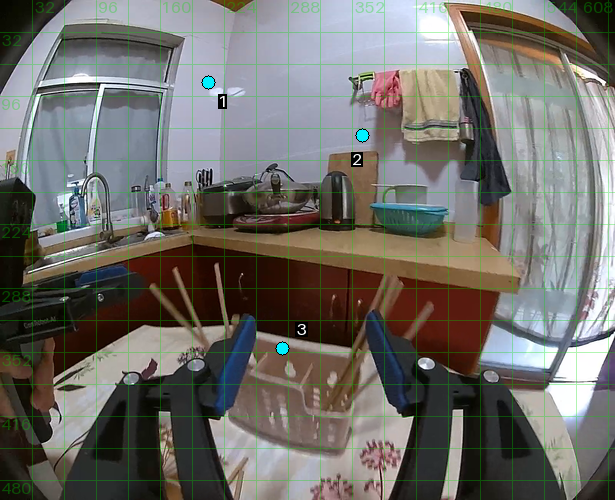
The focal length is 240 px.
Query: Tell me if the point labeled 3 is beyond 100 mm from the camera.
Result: yes
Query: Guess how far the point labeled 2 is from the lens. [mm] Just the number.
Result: 1003
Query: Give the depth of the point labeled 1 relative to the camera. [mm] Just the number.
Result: 1320
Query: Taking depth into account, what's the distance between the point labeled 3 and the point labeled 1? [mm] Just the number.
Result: 1969
